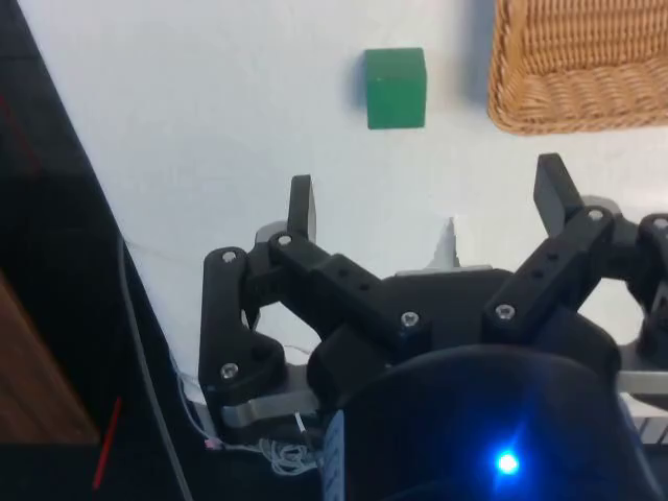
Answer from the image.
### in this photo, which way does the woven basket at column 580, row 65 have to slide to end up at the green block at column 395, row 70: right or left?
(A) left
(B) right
A

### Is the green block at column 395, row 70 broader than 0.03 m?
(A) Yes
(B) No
A

